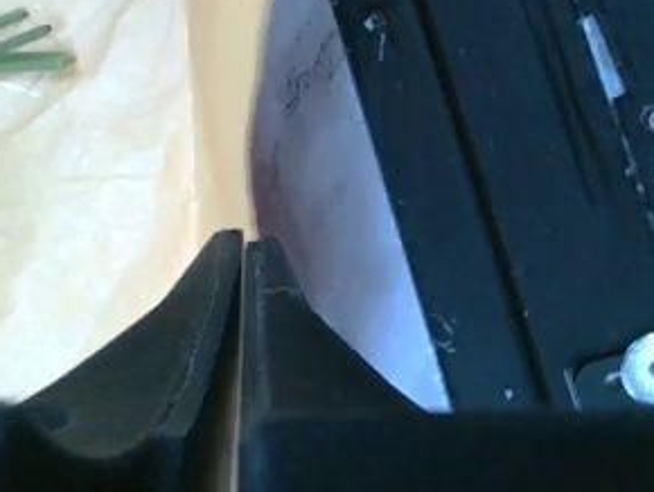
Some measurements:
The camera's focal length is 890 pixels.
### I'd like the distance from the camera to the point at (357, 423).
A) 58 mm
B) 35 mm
B

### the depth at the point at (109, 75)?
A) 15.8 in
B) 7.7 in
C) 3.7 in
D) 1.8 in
A

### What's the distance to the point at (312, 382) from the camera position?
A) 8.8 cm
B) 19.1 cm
A

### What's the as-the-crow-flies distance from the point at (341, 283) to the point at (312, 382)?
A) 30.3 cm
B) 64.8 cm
A

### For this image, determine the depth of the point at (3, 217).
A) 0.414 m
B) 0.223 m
A

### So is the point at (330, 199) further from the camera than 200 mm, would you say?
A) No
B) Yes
B

